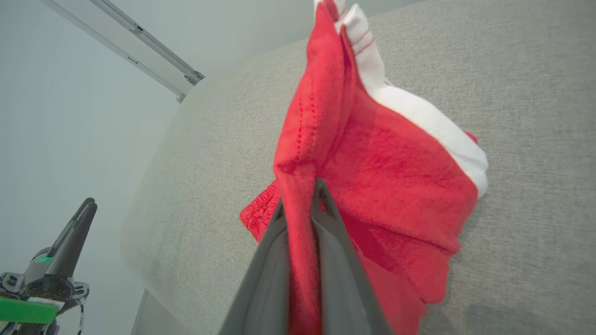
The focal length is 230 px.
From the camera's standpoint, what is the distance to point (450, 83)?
0.676 ft

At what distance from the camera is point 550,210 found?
0.452ft

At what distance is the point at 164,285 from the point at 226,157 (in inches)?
8.92

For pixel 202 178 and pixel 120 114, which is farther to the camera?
pixel 120 114

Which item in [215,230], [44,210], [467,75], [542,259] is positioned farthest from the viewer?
[44,210]

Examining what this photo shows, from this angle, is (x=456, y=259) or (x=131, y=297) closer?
(x=456, y=259)

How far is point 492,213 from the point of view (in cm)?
15.4

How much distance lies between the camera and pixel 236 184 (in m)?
0.336

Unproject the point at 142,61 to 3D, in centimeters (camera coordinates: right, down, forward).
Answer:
(-59.8, -41.2, 87.5)

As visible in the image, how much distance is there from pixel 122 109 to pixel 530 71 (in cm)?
104.1

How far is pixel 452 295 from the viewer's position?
153mm

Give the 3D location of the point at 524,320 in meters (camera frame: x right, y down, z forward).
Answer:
(0.137, 0.092, 0.128)

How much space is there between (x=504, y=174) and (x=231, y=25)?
0.824 metres

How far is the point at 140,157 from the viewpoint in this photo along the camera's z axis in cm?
84.4

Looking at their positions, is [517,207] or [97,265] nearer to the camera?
[517,207]

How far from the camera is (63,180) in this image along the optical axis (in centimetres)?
68.6

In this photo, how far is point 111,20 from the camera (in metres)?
0.790

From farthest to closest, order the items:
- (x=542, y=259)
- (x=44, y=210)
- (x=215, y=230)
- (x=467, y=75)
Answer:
1. (x=44, y=210)
2. (x=215, y=230)
3. (x=467, y=75)
4. (x=542, y=259)

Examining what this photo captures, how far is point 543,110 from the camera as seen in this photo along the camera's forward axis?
0.521 ft

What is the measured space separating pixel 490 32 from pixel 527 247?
7.71 inches

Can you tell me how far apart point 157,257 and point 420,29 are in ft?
1.714

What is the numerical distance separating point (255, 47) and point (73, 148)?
677mm

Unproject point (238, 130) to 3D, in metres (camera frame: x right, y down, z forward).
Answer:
(-0.098, -0.062, 0.385)
